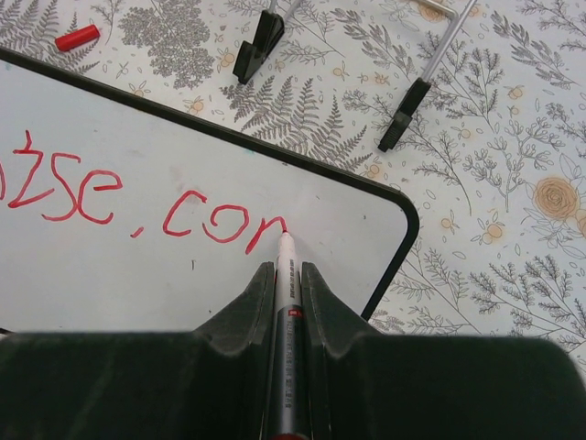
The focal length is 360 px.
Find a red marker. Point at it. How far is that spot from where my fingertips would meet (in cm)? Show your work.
Where the fingertips would meet: at (289, 270), depth ≈ 14.9 cm
Red marker: at (80, 37), depth ≈ 35.5 cm
Forward = object depth - fingertip depth = 35.5 - 14.9 = 20.6 cm
Right of the fingertips ≈ -21.2 cm
Down from the fingertips ≈ -20.6 cm
Total distance = √(forward² + right² + down²) = √(20.6² + (-21.2)² + (-20.6)²) = 36.0 cm
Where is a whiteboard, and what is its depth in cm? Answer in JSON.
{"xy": [101, 254], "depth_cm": 21.3}
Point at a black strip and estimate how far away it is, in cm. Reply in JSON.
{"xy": [233, 137], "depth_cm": 17.7}
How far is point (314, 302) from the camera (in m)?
0.100
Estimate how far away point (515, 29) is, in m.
0.358
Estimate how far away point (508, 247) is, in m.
0.306
